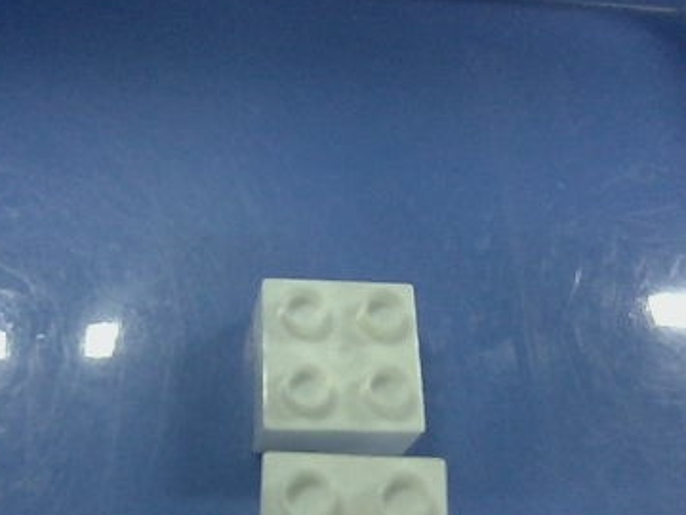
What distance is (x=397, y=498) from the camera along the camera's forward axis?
14.8 centimetres

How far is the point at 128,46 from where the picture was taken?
0.223m

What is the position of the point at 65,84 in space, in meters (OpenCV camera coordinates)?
(-0.067, -0.042, 0.215)

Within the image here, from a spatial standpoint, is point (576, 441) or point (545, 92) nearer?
point (576, 441)

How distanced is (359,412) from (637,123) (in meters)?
0.123

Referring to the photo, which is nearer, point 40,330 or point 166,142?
point 40,330

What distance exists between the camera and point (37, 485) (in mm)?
171

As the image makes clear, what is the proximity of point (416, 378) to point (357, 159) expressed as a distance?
67mm

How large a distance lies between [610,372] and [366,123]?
8.5 centimetres

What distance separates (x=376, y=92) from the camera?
232mm

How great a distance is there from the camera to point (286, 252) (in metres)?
0.206

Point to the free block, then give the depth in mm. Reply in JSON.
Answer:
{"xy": [336, 359], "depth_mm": 175}

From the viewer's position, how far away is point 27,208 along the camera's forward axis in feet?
0.650

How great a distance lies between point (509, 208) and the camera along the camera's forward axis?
0.734ft

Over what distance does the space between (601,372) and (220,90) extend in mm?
114

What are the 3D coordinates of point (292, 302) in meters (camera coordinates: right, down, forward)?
(-0.010, 0.009, 0.179)

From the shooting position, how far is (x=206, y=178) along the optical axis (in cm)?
21.1
